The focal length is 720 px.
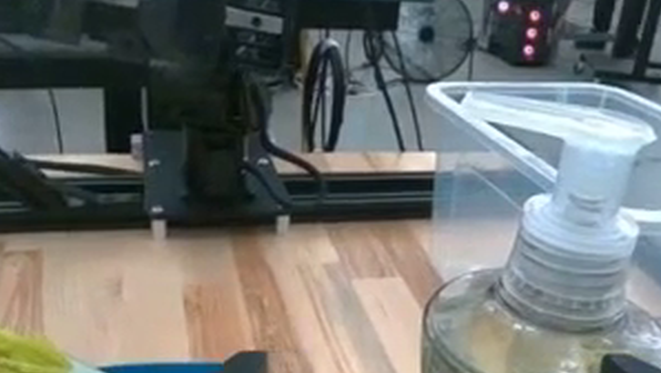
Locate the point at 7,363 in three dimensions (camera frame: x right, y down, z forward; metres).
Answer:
(-0.160, 0.088, 0.355)

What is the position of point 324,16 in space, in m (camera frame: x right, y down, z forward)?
(-0.006, -0.215, 0.947)

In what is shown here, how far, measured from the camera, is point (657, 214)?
0.360 metres

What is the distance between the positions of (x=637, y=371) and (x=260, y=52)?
0.409 metres

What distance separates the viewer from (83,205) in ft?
1.965

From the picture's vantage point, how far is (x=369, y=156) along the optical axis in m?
0.792

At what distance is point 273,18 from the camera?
469 mm

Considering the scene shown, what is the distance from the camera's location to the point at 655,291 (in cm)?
39.9

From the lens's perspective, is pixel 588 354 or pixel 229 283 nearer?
pixel 588 354

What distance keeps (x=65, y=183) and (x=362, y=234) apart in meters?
0.262

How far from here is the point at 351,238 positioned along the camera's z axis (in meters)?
0.624

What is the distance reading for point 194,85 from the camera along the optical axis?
57.9 cm

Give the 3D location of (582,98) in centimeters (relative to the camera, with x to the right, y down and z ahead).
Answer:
(20.6, -7.1, 58.4)

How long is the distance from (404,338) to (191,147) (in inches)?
9.80

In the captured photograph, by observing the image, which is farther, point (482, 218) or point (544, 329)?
point (482, 218)

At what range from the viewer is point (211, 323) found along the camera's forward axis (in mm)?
494

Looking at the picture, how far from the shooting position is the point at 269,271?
56.3 cm

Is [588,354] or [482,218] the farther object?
[482,218]

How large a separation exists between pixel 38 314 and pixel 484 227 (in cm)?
31.0

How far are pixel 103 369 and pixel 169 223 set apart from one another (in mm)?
212

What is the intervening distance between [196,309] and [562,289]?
15.29 inches
